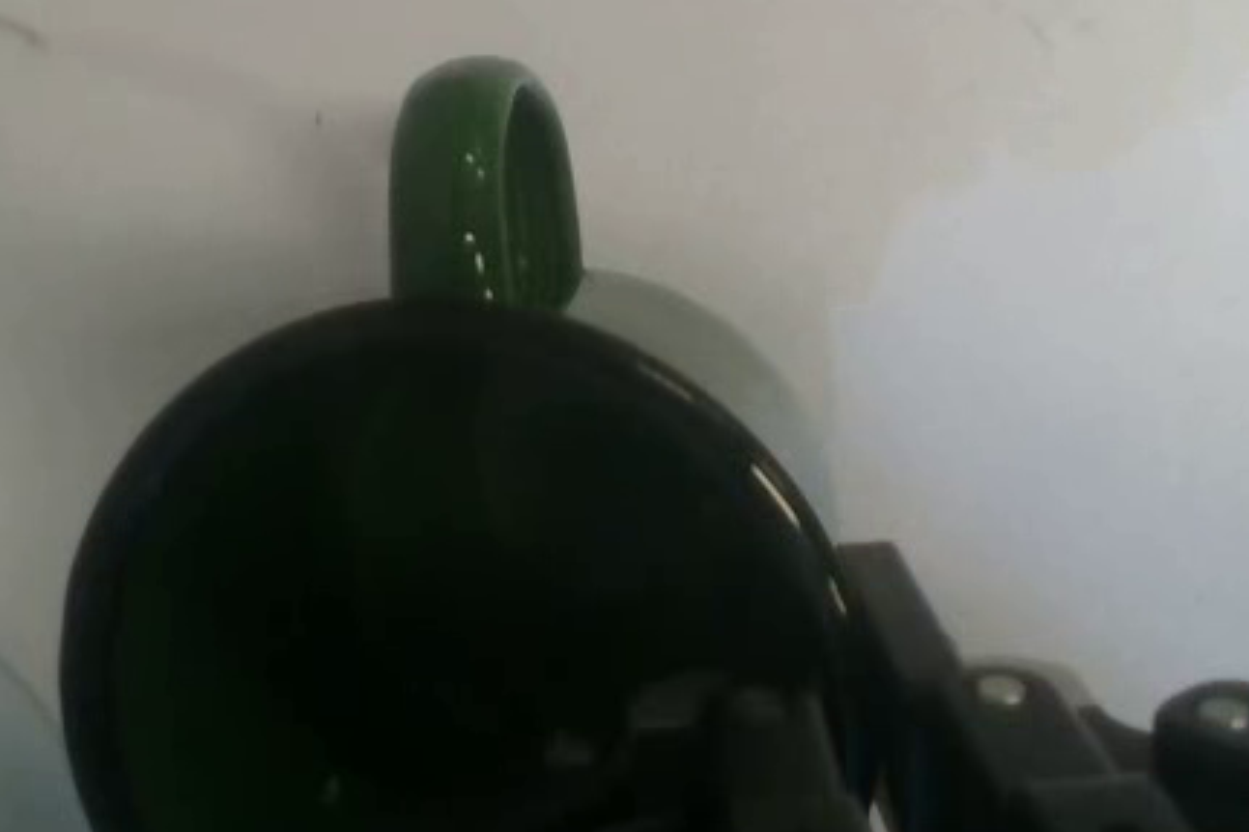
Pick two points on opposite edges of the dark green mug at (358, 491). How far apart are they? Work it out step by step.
True span ~ 7.1 cm
Opposite edges: (68, 618), (655, 363)
Apparent span = sqrt((655 - 68)**2 + (618 - 363)**2) = 640 px
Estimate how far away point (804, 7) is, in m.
0.26
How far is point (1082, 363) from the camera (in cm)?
26.4
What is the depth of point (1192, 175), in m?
0.26
